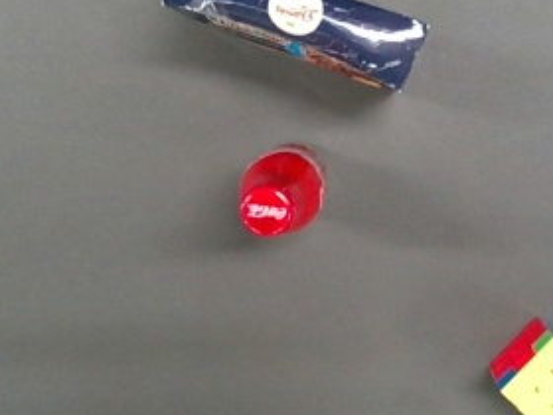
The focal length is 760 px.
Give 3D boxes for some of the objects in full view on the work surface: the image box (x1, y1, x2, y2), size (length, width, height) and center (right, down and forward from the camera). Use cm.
red bottle: [239, 144, 324, 237]; [4.4, 4.3, 18.5]; [0.7, -1.7, 49.3] cm

